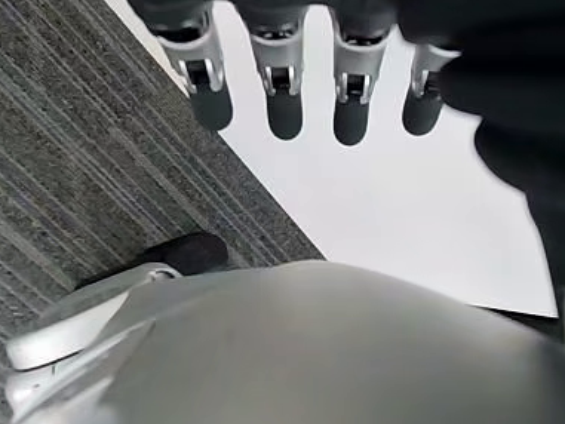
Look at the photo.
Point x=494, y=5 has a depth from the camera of 6.5 centimetres.
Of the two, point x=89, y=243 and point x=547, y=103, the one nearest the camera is point x=547, y=103.
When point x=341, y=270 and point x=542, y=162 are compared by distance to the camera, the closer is point x=542, y=162.
